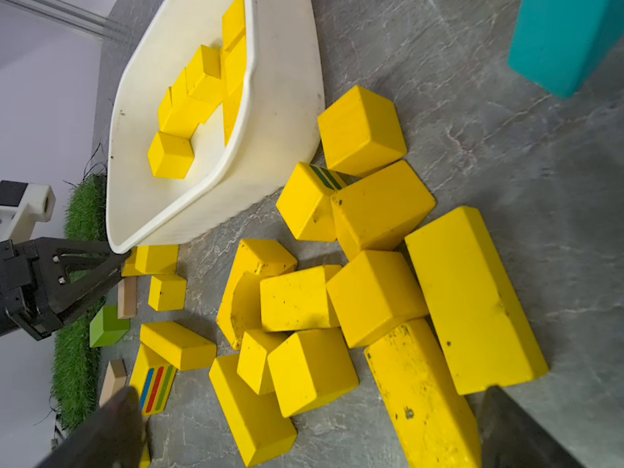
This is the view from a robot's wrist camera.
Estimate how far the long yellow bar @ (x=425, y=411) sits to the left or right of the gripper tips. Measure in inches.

It's 1.8 inches to the right.

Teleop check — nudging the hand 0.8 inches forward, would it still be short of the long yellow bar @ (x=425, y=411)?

yes

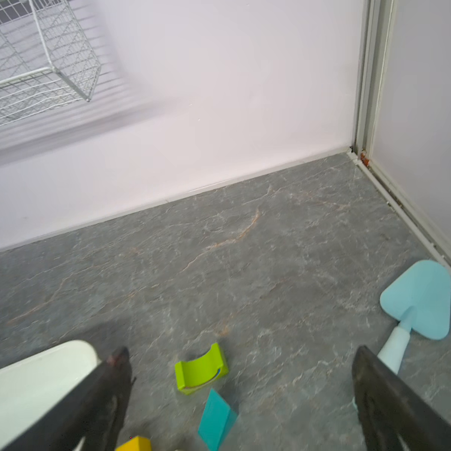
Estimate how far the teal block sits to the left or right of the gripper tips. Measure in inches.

It's 1.0 inches to the left.

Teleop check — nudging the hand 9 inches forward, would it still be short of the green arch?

no

